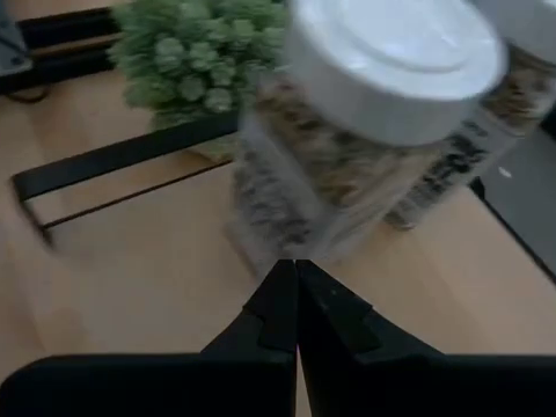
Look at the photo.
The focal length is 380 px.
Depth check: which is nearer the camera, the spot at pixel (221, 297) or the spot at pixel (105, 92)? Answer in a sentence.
The spot at pixel (221, 297) is nearer.
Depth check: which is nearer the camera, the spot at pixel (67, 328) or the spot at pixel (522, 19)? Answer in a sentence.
The spot at pixel (522, 19) is nearer.
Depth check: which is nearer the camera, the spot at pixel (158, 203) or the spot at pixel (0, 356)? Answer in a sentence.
The spot at pixel (158, 203) is nearer.
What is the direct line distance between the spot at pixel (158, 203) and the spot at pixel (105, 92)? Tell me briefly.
About 267 mm, straight-line.
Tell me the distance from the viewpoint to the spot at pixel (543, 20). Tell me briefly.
Looks like 98 mm.
